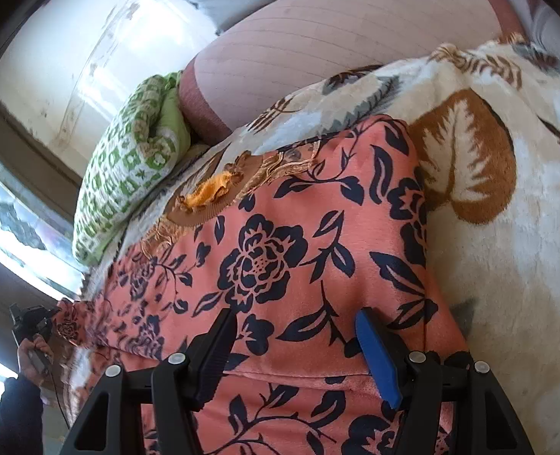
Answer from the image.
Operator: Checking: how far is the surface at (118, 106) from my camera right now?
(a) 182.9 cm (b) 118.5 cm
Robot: (b)
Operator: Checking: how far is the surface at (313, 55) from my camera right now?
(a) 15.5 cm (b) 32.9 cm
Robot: (b)
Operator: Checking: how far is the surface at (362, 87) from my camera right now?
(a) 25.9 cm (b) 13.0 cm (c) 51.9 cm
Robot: (a)
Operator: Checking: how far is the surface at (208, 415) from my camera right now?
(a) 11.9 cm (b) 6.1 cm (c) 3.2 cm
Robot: (a)
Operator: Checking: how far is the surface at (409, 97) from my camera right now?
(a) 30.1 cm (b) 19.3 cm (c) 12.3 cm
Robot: (b)
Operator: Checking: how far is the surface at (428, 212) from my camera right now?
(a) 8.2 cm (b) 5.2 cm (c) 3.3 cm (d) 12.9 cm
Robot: (d)
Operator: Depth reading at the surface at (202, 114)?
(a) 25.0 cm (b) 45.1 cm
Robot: (b)
